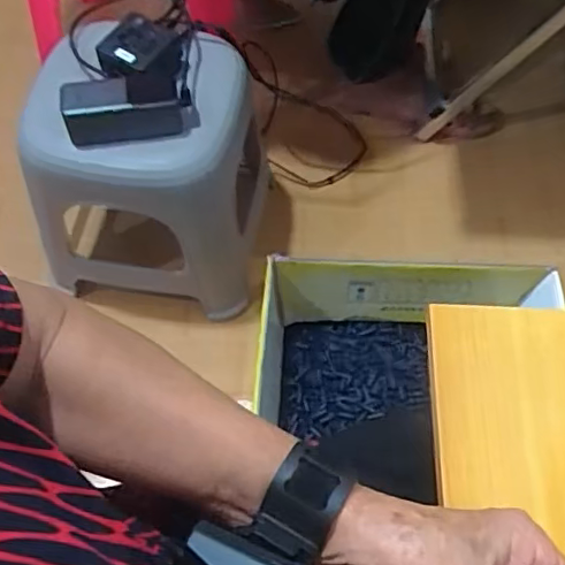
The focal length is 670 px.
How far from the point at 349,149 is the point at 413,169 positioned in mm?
130

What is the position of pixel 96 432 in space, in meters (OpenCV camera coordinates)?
(-0.099, 0.079, 0.353)

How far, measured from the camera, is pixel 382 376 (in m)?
0.905

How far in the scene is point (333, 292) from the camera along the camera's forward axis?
92.2cm

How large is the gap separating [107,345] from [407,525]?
18.0 centimetres

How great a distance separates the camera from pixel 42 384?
0.350m

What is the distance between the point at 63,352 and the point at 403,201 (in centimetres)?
89.7

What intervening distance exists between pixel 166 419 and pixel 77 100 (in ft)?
1.749

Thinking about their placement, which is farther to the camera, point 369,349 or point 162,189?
point 369,349

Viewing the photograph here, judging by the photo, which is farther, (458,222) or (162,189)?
(458,222)

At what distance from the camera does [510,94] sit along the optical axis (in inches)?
49.95

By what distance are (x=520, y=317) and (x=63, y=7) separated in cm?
93.4

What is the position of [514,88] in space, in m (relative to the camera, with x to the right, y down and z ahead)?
(0.443, -0.371, 1.270)

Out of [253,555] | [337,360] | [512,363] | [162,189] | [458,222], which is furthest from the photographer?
[458,222]

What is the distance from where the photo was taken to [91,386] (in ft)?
1.155

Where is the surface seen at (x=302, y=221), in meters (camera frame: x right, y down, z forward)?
(0.035, -0.109, 1.199)

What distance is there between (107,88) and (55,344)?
0.508m

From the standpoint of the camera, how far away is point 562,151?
1257mm

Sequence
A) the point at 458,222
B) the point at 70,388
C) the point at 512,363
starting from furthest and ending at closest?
1. the point at 458,222
2. the point at 512,363
3. the point at 70,388

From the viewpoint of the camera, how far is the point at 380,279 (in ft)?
2.976

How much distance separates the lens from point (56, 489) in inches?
12.58

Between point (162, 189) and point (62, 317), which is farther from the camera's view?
point (162, 189)

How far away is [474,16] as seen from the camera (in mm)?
1341
